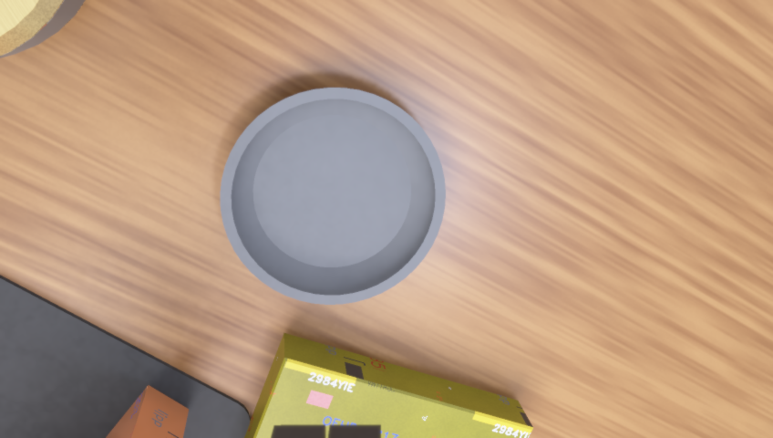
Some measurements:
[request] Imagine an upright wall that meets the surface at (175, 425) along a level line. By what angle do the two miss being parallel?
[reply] 0°
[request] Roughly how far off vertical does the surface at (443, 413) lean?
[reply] 90°
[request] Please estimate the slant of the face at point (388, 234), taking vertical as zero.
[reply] 89°
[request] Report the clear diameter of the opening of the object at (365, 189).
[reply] 6.8 centimeters
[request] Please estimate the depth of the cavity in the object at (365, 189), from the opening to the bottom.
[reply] 0.9 centimeters
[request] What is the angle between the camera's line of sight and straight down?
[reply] 20°
